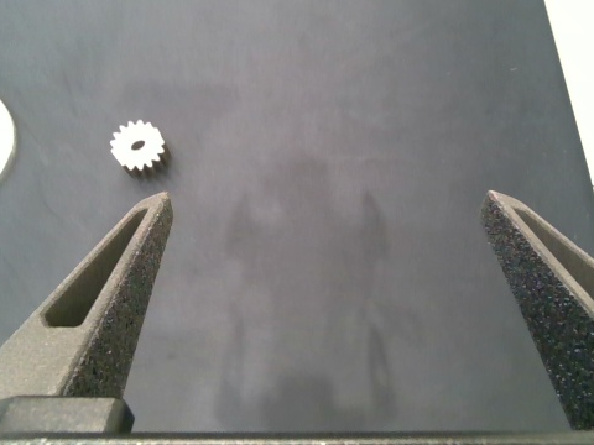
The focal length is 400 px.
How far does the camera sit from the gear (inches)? 13.7 inches.
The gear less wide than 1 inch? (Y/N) N.
